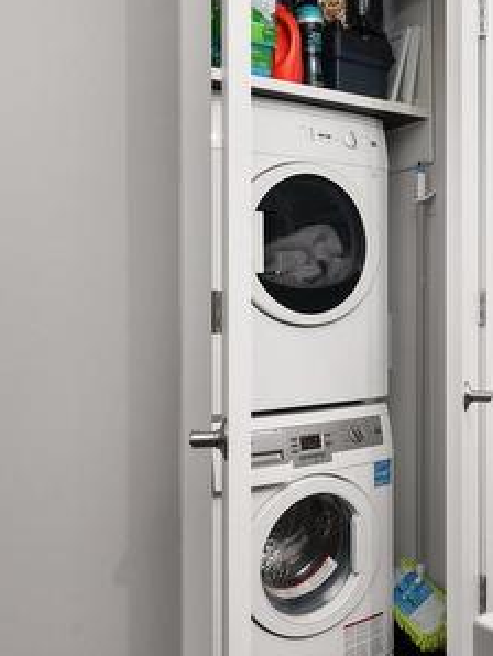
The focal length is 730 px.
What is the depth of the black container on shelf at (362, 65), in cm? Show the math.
Edge pixels: (358, 29), (358, 94)
Real span ≈ 19.8 cm
Apparent span = 94 - 29 = 65 px
Distance from the camera = focal length · real span / apparent span = 730 · 19.8 / 65 = 222.4 cm
